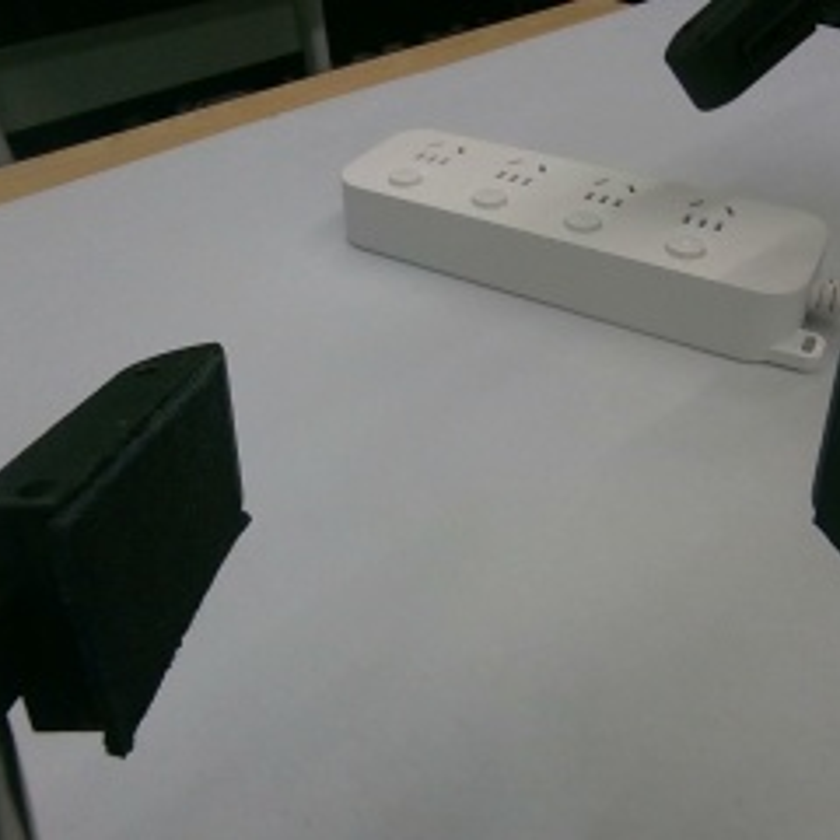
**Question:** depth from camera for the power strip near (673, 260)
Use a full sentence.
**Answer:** From where the picture was taken, the power strip near (673, 260) is about 28.6 centimetres away.

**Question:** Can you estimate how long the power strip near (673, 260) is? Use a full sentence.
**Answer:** The longest side of the power strip near (673, 260) is approximately 19.8 centimetres.

